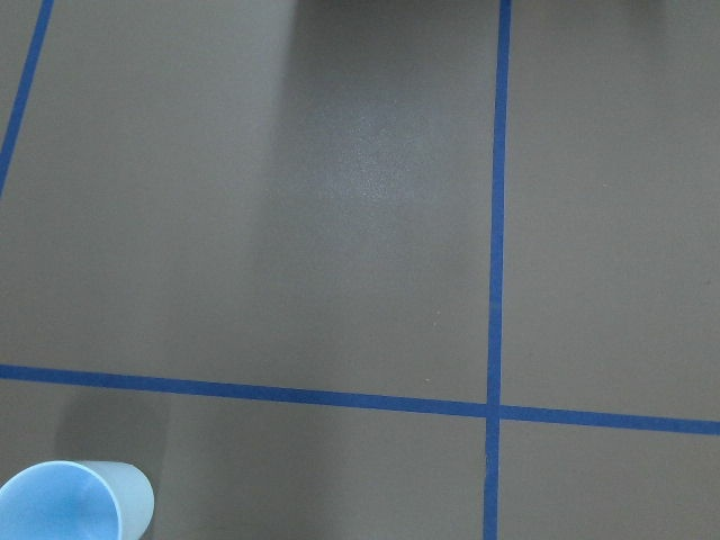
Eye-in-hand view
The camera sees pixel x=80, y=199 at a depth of 40.9 centimeters.
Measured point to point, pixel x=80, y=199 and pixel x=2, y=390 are 15.2 centimeters apart.
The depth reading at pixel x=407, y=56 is 44.6 centimeters.
